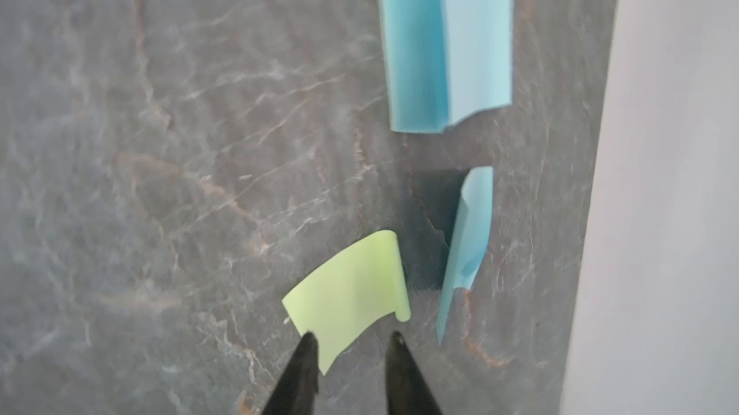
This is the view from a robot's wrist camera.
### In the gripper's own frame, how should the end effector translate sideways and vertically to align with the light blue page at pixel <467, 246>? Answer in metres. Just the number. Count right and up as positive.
[+0.075, -0.032]

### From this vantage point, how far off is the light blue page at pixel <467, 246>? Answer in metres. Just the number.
0.191

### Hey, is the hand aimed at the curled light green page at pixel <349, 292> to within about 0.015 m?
No

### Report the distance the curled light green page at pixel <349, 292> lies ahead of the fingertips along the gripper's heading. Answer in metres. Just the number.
0.056

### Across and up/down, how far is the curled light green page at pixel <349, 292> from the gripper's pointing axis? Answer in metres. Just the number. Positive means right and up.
[-0.001, -0.033]

